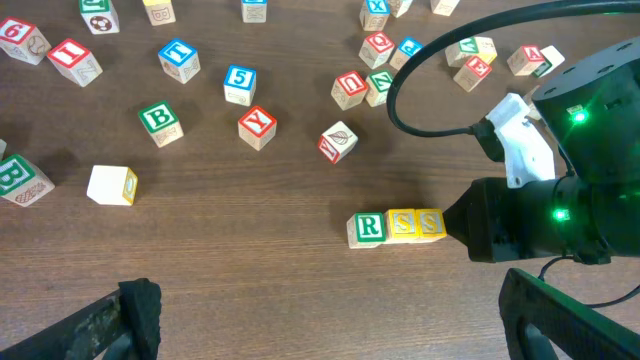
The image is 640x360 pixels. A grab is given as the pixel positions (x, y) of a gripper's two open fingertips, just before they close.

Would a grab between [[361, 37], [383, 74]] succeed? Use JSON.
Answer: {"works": true}

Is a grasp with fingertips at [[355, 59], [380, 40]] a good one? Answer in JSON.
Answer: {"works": true}

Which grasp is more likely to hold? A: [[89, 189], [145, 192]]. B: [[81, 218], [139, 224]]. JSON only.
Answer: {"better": "A", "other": "misses"}

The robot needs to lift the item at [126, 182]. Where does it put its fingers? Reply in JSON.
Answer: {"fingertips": [[102, 225], [137, 160]]}

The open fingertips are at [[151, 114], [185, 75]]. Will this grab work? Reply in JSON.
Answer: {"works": false, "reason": "finger_hits_object"}

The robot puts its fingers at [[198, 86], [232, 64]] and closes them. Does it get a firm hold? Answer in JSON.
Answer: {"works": false, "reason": "misses"}

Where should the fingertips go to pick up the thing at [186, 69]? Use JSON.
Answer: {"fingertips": [[166, 81], [202, 59]]}

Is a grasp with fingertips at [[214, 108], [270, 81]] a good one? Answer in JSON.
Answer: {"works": true}

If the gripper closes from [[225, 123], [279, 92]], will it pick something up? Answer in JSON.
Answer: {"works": false, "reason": "slips"}

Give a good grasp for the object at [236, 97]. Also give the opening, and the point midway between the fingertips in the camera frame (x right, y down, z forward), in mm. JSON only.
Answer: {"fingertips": [[219, 84], [263, 97]], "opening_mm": 53, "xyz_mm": [-93, -106, 384]}

